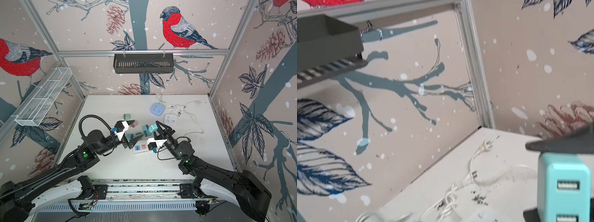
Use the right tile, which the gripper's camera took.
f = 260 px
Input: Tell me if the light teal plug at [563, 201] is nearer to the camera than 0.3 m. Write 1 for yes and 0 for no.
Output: 1
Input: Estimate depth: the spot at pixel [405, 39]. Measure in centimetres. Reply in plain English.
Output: In camera coordinates, the spot at pixel [405, 39] has a depth of 75.2 cm.
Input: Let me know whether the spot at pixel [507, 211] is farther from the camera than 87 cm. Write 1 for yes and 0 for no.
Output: 0
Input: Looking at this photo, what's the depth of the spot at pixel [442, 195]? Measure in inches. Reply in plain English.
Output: From where the picture was taken, the spot at pixel [442, 195] is about 26.1 in away.
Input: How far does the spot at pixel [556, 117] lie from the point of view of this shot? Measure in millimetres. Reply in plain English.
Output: Relative to the camera, the spot at pixel [556, 117] sits at a depth of 754 mm.
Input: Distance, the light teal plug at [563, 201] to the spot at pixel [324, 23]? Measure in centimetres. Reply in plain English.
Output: The vector from the light teal plug at [563, 201] to the spot at pixel [324, 23] has a length of 55.5 cm.
